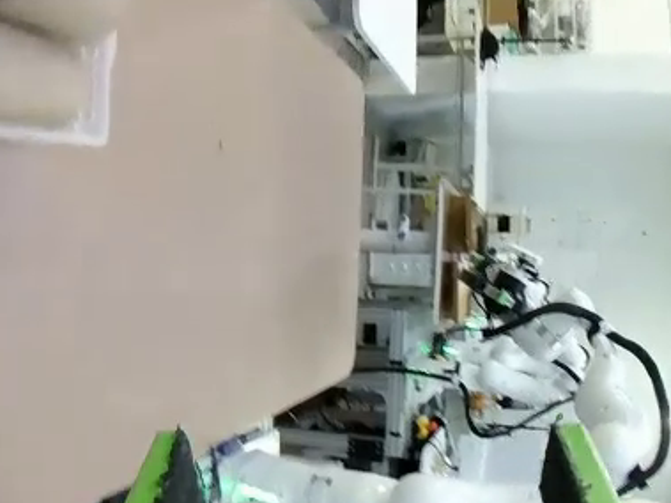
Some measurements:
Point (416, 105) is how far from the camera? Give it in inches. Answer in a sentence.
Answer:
I'd say 168 inches.
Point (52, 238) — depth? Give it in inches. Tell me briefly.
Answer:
Roughly 19 inches from the viewpoint.
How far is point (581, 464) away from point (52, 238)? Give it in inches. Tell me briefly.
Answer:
Around 18 inches.
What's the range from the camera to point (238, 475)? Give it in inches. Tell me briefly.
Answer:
42 inches.
